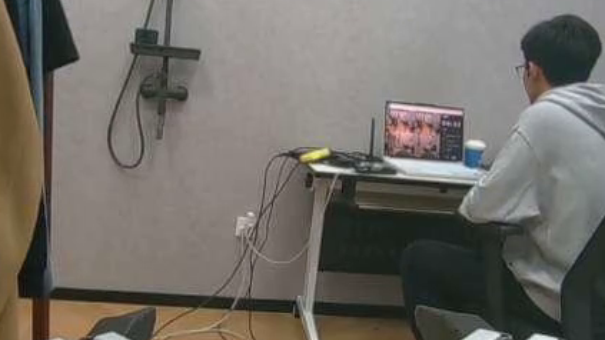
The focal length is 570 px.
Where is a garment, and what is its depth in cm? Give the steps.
Location: (552, 182)
Opposite edges: (509, 264), (603, 86)
Size in the image = sqrt((603 - 509)^2 + (264 - 86)^2) = 201 px
Real size: about 52.4 cm
Depth = focal length * real size / size in the image = 570 * 52.4 / 201 = 148.6 cm
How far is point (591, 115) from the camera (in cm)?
141.1
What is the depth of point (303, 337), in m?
2.308
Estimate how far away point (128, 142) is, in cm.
235.1
